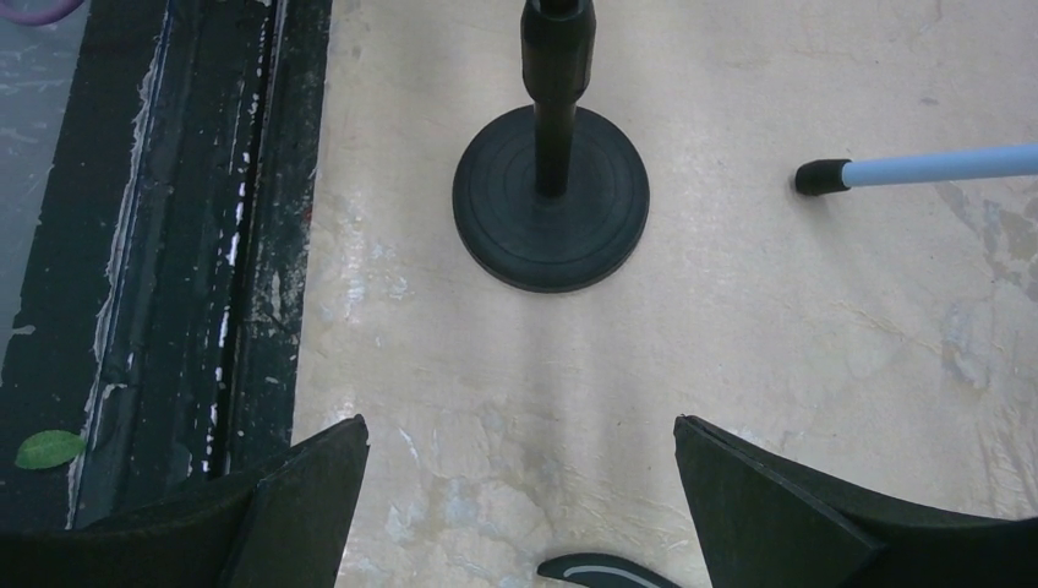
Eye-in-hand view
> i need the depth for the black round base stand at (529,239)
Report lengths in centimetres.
28.5
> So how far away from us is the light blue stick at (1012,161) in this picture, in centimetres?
22.1
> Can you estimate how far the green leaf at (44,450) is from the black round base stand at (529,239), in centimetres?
26.7
